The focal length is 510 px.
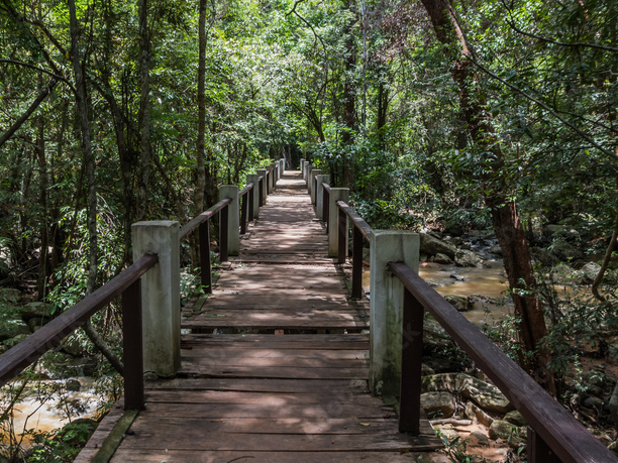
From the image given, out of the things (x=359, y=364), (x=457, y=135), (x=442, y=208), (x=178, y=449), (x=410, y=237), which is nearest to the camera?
(x=178, y=449)

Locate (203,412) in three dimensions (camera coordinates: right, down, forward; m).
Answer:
(-0.70, 1.18, 3.41)

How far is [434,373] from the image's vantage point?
825 cm

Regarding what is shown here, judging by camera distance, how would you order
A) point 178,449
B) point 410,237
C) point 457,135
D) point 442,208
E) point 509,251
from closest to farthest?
point 178,449, point 410,237, point 509,251, point 457,135, point 442,208

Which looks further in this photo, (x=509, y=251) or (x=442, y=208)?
(x=442, y=208)

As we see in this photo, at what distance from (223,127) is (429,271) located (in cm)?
670

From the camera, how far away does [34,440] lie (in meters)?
5.96

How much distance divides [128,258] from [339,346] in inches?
150

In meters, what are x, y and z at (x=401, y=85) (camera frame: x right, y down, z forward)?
(2.45, -3.94, 13.74)

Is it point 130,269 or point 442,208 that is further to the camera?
point 442,208

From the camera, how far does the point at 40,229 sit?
33.6ft

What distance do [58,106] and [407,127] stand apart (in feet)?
29.5

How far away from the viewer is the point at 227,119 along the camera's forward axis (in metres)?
12.0

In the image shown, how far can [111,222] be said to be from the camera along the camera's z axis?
7.59 metres

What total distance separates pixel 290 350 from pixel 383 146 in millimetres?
9851

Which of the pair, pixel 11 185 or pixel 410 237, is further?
pixel 11 185

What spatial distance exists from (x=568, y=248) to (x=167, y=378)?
1295 centimetres

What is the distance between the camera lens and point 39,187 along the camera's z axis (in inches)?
369

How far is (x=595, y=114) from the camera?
5088mm

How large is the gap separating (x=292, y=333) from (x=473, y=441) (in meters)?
2.95

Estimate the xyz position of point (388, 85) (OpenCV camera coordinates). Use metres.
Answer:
(2.10, -3.94, 13.76)

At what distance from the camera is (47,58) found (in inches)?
214

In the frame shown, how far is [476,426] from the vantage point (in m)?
6.91
